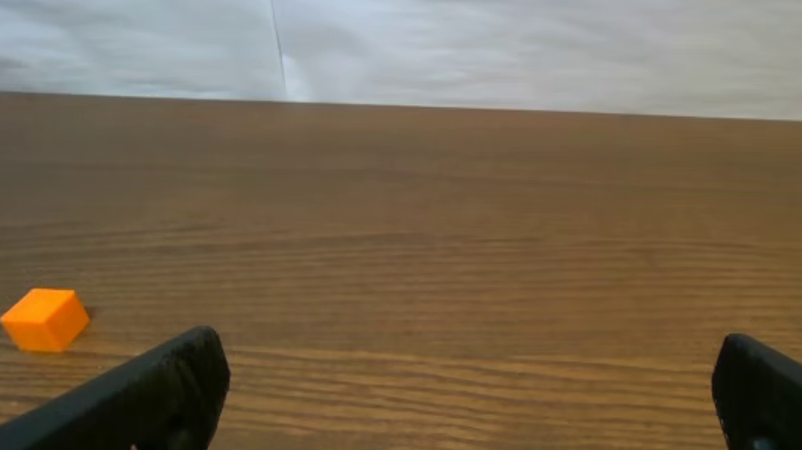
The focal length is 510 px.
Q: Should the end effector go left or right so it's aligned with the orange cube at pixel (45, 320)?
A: left
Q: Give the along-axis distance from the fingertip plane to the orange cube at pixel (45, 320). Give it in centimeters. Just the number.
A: 14.8
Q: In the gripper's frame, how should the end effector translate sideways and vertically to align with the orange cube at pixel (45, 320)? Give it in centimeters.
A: 24.8 left, then 12.5 down
